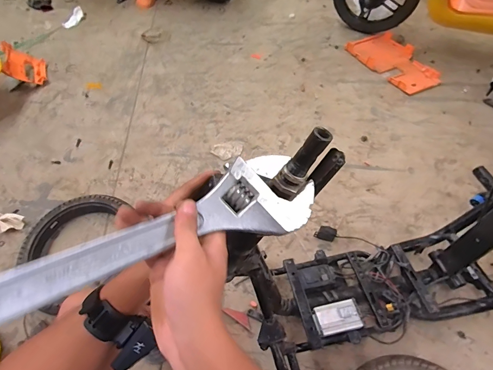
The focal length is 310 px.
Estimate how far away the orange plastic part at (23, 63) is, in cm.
134.8
